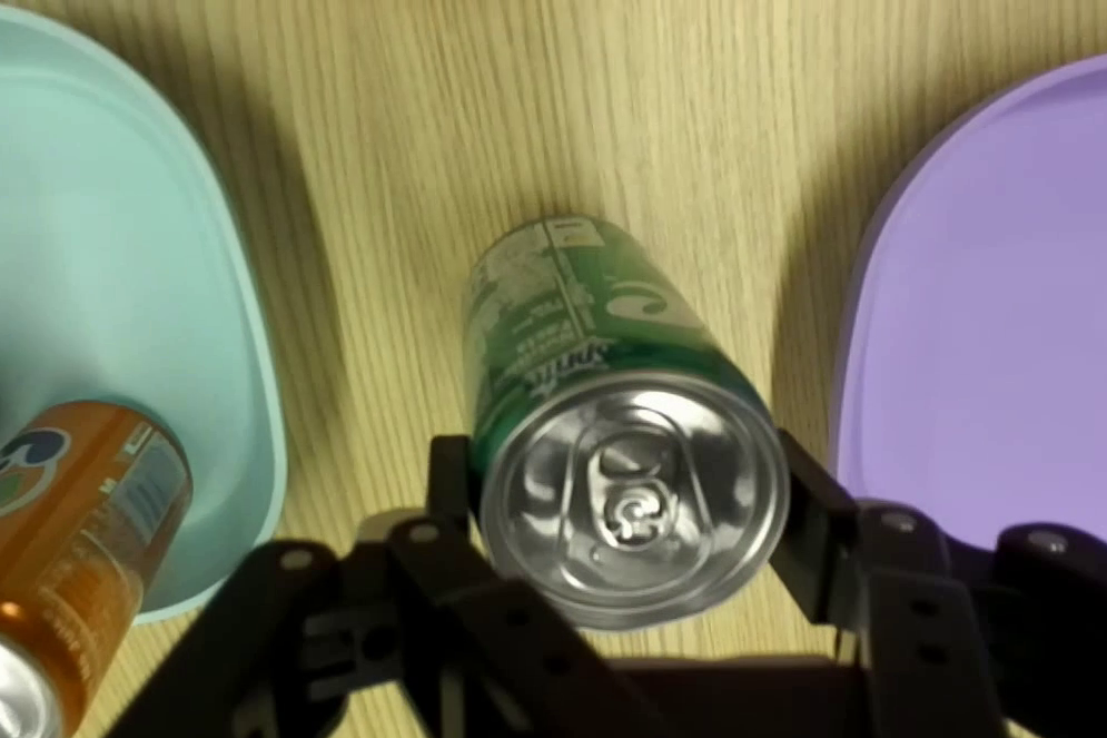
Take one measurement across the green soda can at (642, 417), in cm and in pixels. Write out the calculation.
Real span ≈ 5.2 cm
Endpoints: (469, 437), (764, 403)
Apparent span = √((764 - 469)² + (437 - 403)²) = 297 px
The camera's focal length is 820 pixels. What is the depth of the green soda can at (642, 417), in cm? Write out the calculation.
Distance = focal length · real span / apparent span = 820 · 5.2 / 297 = 14.4 cm
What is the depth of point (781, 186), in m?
0.241
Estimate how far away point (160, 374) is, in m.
0.257
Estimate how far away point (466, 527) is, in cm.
13.1
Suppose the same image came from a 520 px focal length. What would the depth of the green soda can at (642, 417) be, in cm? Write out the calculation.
Distance = focal length · real span / apparent span = 520 · 5.2 / 297 = 9.1 cm
